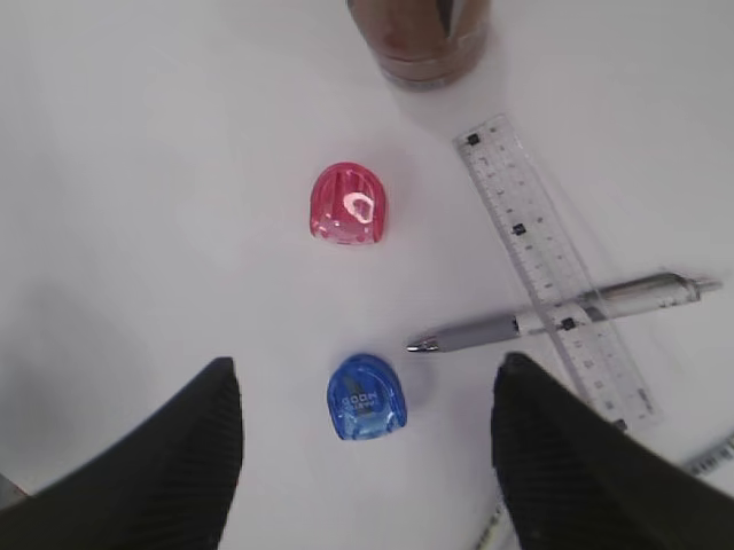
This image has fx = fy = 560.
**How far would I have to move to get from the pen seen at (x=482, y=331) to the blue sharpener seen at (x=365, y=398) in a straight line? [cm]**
6.7 centimeters

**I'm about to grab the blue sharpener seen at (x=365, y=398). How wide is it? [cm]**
3.8 centimeters

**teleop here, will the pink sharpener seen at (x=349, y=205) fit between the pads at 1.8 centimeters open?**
nope

